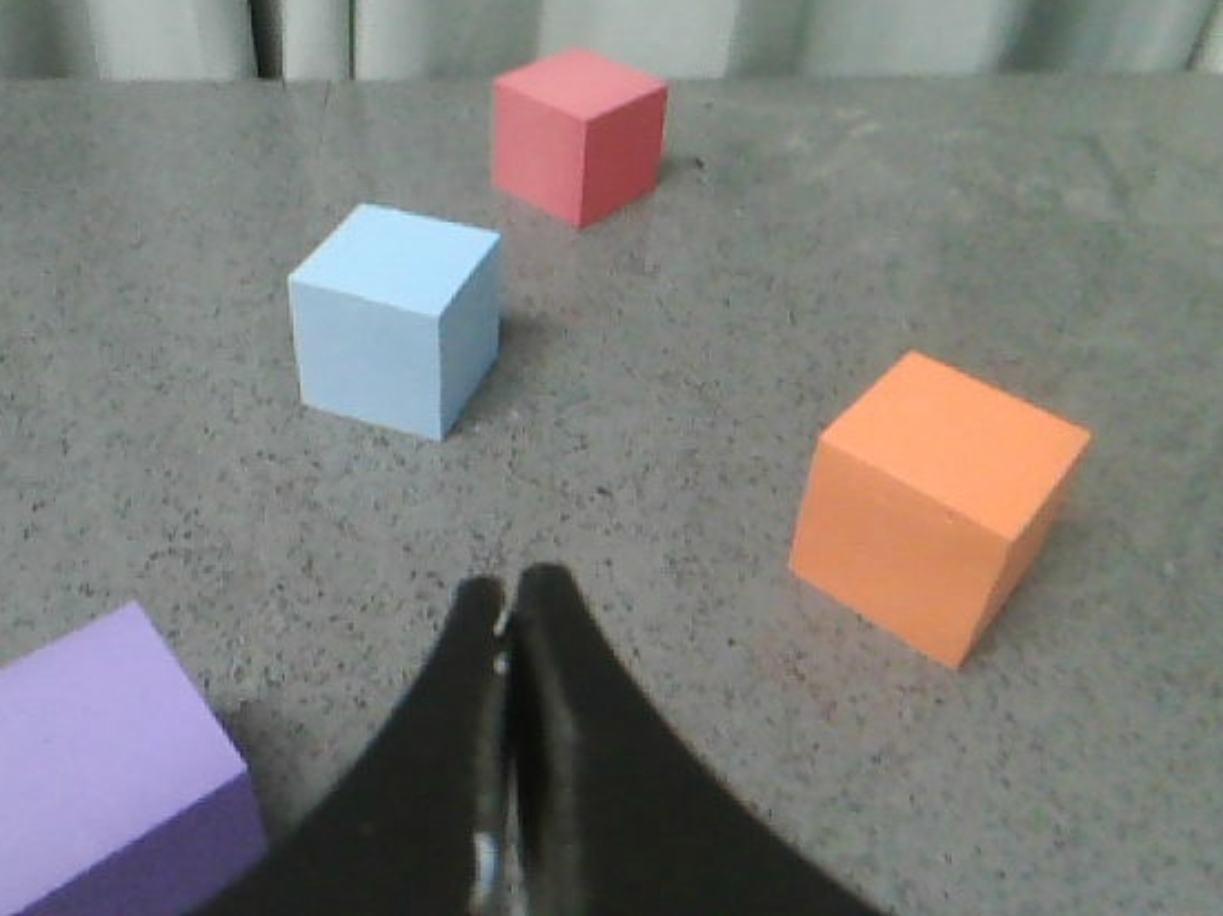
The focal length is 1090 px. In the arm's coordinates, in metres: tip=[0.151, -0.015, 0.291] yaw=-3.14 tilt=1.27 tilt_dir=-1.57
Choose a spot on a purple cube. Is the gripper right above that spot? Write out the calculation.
Purple cube: at (76, 783)
Going straight down, the gripper lands: below the image
Offset right in the image: about -0.102 m
Offset up in the image: about 0.060 m
Image right, in the arm's axes = (cos(yaw), sin(yaw)) = (cos(-3.14), sin(-3.14)) = (-1.000, -0.002)
Image up, in the arm's axes = (-sin(yaw), cos(yaw)) = (0.002, -1.000)
Move = offset right * image right + offset up * image up = -0.102 * (-1.000, -0.002) + 0.060 * (0.002, -1.000) = (0.102, -0.060) m
Target = tip + move = (0.151, -0.015) + (0.102, -0.060) = (0.253, -0.075) m
Distance to move = sqrt(0.102^2 + (-0.060)^2) = 0.118 m
Lined up (within 0.02 m)? 0.118 >= 0.02, so no
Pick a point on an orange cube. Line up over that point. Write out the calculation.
Orange cube: at (941, 476)
Going straight down, the gripper lands: below the image
Offset right in the image: about 0.116 m
Offset up in the image: about 0.158 m
Image right, in the arm's axes = (cos(yaw), sin(yaw)) = (cos(-3.14), sin(-3.14)) = (-1.000, -0.002)
Image up, in the arm's axes = (-sin(yaw), cos(yaw)) = (0.002, -1.000)
Move = offset right * image right + offset up * image up = 0.116 * (-1.000, -0.002) + 0.158 * (0.002, -1.000) = (-0.116, -0.158) m
Target = tip + move = (0.151, -0.015) + (-0.116, -0.158) = (0.035, -0.173) m
Distance to move = sqrt((-0.116)^2 + (-0.158)^2) = 0.196 m
Lined up to begin with (within 0.02 m)? 0.196 >= 0.02, so no
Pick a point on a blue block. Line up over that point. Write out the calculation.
Blue block: at (396, 292)
Going straight down, the gripper lands: below the image
Offset right in the image: about -0.049 m
Offset up in the image: about 0.247 m
Image right, in the arm's axes = (cos(yaw), sin(yaw)) = (cos(-3.14), sin(-3.14)) = (-1.000, -0.002)
Image up, in the arm's axes = (-sin(yaw), cos(yaw)) = (0.002, -1.000)
Move = offset right * image right + offset up * image up = -0.049 * (-1.000, -0.002) + 0.247 * (0.002, -1.000) = (0.049, -0.247) m
Target = tip + move = (0.151, -0.015) + (0.049, -0.247) = (0.200, -0.262) m
Distance to move = sqrt(0.049^2 + (-0.247)^2) = 0.252 m
Lined up to begin with (within 0.02 m)? 0.252 >= 0.02, so no
